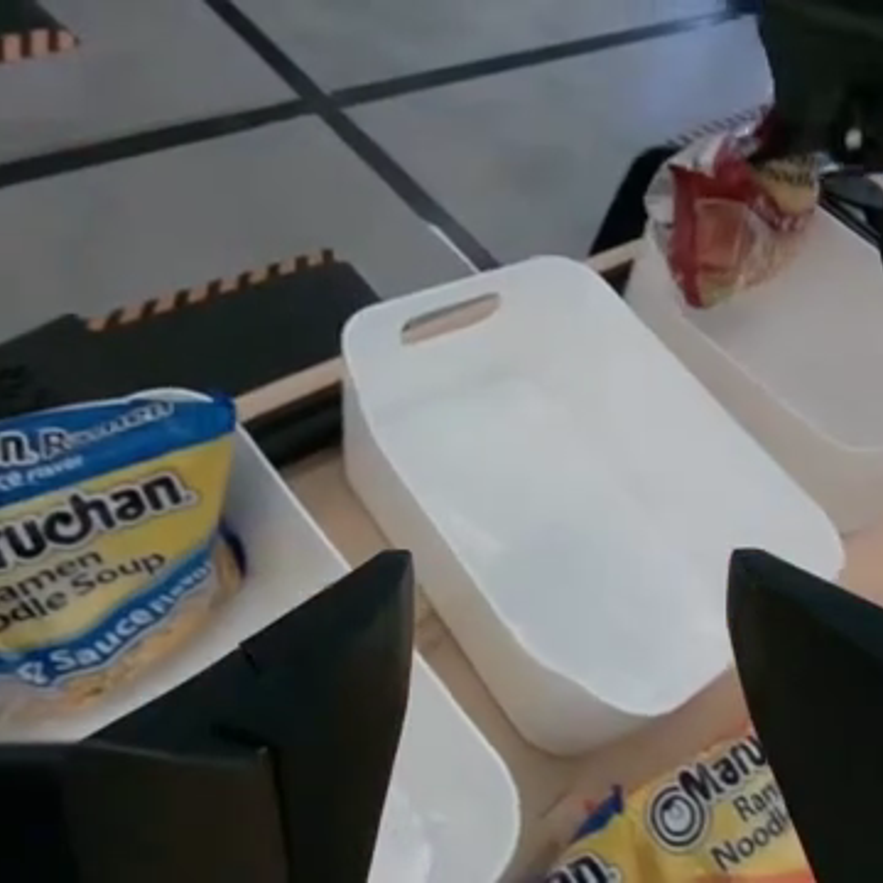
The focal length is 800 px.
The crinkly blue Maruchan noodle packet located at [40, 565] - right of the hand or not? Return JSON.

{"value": false}

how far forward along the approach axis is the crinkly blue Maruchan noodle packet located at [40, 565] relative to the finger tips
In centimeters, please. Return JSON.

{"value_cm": 11.5}

